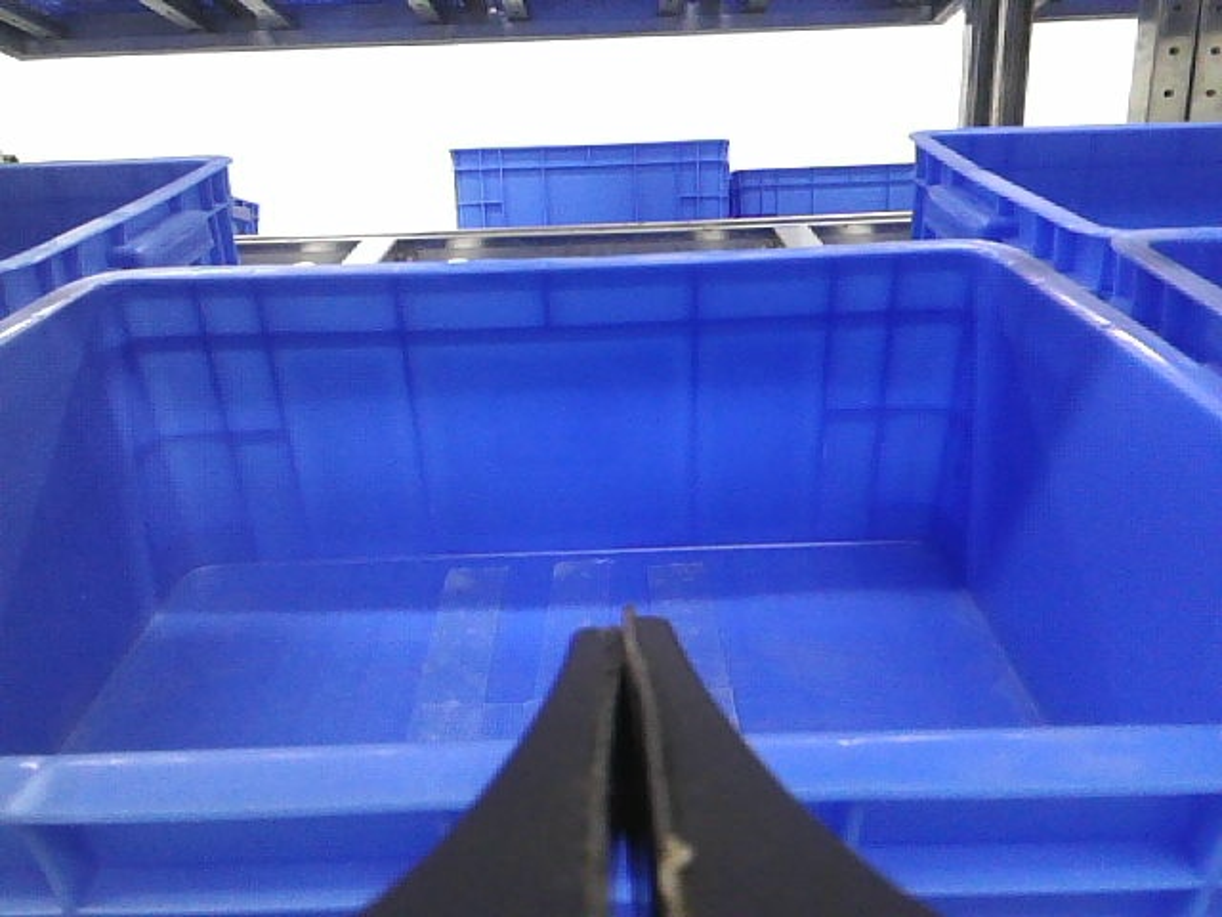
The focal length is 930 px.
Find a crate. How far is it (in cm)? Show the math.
Position in the image: (621, 182)
Edges: (456, 189), (727, 179)
Apparent span = sqrt((727 - 456)^2 + (189 - 179)^2) = 271 px
Actual span: about 33.8 cm
Distance = focal length * actual span / apparent span = 930 * 33.8 / 271 = 116.0 cm
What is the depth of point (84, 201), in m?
0.69
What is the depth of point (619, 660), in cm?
10.1
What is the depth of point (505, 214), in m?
1.18
